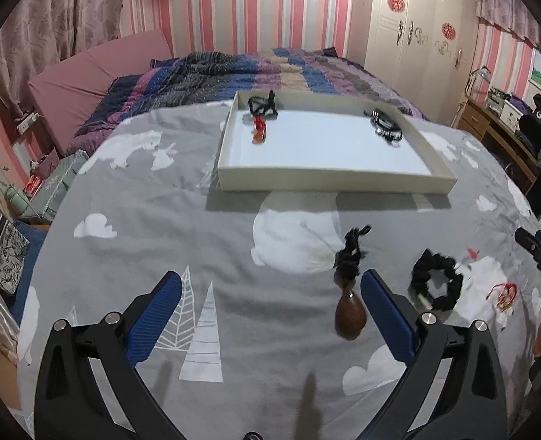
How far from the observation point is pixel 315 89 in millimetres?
1050

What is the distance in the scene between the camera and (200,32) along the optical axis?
5.933 feet

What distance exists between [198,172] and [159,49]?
265.5cm

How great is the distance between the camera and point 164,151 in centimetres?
29.1

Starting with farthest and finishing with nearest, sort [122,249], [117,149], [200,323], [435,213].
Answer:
[117,149] → [435,213] → [122,249] → [200,323]

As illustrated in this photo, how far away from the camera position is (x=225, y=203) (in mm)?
232

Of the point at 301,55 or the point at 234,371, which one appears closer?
the point at 234,371

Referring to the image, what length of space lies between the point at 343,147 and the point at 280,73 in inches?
51.14

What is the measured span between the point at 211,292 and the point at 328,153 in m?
0.24

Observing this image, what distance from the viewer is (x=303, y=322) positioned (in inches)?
6.22

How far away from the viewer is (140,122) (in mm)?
361

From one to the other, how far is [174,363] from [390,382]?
0.566ft

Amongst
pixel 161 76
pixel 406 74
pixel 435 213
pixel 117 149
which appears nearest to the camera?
pixel 435 213

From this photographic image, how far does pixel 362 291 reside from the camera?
10.6cm

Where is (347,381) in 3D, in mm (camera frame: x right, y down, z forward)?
(59, 124, 126)

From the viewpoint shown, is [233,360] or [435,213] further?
[435,213]

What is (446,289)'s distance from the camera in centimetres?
16.7

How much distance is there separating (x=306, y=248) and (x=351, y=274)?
0.160 ft

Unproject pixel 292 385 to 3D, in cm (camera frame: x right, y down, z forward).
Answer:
(1.6, 12.2, 12.6)

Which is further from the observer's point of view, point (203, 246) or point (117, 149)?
point (117, 149)

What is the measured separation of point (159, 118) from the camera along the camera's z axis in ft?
1.18

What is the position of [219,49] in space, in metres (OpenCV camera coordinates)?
(-0.631, -2.084, 2.025)

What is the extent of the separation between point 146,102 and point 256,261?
4.220 ft
